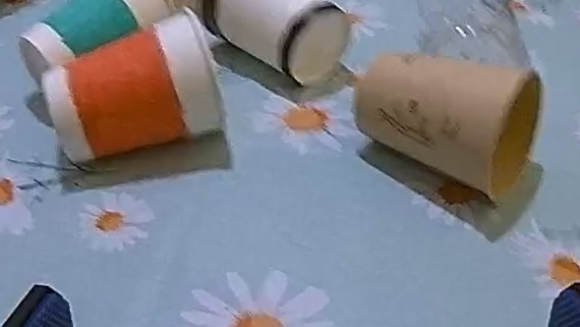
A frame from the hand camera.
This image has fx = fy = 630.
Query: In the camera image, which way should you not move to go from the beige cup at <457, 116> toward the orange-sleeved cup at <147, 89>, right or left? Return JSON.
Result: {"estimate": "right"}
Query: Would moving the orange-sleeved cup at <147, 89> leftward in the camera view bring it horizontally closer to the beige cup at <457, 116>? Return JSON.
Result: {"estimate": "no"}
